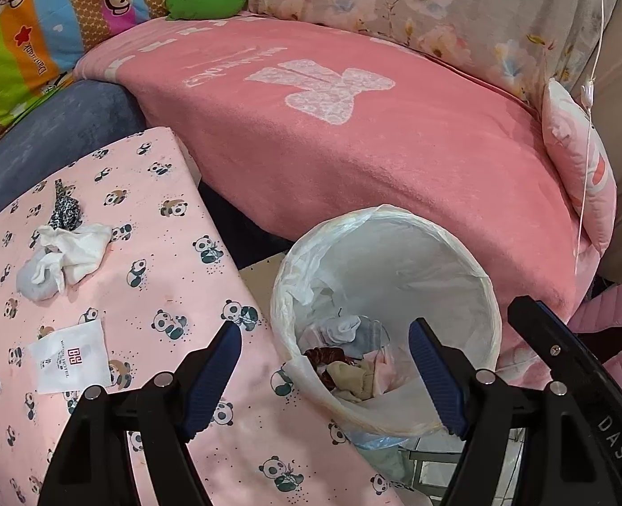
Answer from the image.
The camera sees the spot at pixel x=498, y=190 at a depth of 34 centimeters.
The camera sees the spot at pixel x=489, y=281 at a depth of 28 centimeters.
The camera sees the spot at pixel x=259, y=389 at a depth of 21 centimeters.
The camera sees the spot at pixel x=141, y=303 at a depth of 23 centimeters.
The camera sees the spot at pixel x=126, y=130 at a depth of 57 centimeters.
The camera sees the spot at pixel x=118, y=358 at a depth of 20 centimeters.
